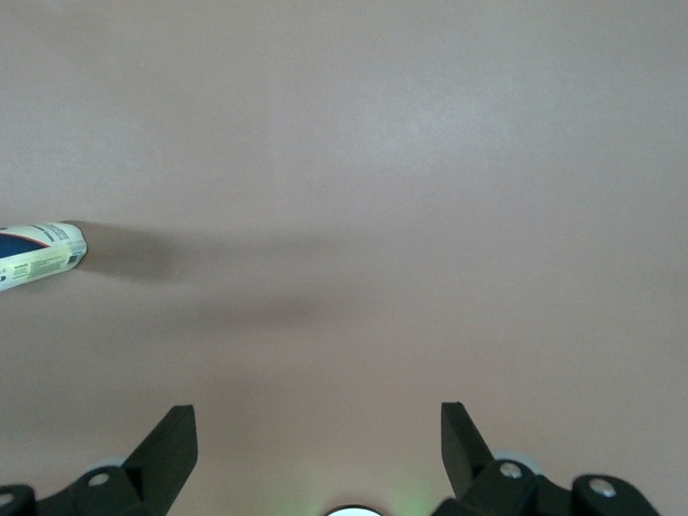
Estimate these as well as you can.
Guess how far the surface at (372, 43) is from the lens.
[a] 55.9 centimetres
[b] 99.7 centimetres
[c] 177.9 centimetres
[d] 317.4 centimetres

a

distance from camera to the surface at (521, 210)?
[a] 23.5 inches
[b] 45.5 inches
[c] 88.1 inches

a

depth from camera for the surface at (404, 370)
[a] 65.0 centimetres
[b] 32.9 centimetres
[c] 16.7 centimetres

a

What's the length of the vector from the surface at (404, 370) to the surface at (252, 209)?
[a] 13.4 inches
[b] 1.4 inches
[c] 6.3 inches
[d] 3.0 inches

a

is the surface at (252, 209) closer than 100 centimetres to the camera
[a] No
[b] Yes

b

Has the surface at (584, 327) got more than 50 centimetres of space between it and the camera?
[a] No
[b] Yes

b

